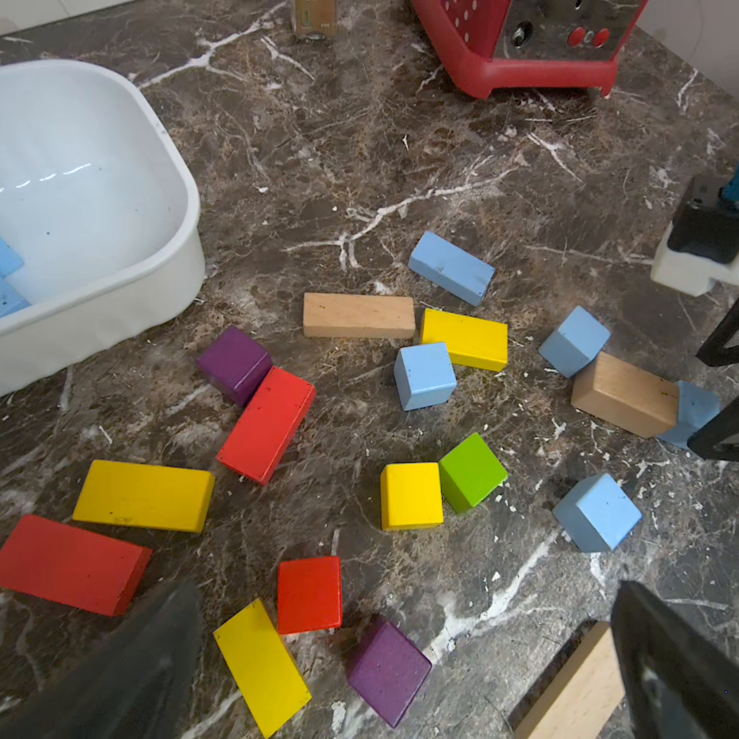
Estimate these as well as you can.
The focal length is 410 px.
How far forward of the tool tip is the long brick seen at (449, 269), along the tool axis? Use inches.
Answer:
9.5 in
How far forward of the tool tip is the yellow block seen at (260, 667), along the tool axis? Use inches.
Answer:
2.1 in
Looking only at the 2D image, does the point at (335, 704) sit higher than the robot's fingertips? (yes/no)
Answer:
no
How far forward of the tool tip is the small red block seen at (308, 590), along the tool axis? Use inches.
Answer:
2.7 in
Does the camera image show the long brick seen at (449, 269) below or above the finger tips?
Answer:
above
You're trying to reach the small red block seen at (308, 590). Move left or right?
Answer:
left
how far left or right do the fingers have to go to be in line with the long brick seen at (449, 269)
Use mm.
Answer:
31 mm to the right
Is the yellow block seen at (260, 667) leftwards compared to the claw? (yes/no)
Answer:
yes
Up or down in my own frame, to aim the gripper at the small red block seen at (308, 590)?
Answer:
down
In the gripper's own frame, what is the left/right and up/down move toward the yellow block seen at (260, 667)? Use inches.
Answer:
2.7 in to the left; 4.6 in down
